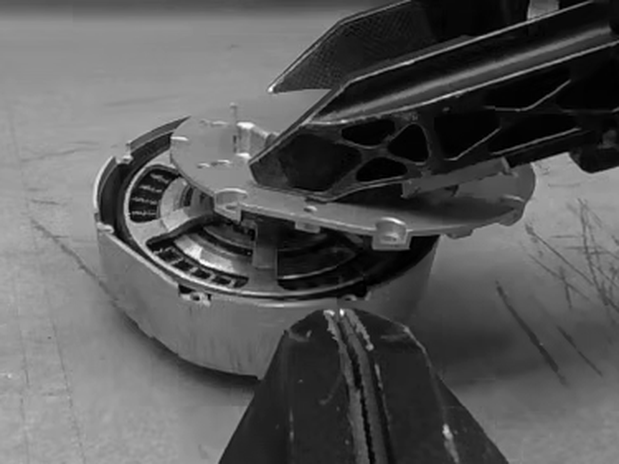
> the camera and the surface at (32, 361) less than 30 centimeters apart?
yes
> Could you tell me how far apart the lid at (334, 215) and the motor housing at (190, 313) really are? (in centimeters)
4.1 centimeters
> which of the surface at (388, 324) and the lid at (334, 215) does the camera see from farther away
the lid at (334, 215)
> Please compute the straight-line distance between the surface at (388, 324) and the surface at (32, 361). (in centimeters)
11.5 centimeters
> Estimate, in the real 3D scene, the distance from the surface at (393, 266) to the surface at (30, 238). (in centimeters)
12.8 centimeters
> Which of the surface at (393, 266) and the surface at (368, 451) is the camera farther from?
the surface at (393, 266)
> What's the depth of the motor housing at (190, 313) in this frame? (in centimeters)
14.9 centimeters
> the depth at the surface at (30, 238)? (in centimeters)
21.5 centimeters
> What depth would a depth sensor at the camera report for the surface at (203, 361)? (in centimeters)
15.6 centimeters
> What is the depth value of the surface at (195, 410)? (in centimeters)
15.8 centimeters
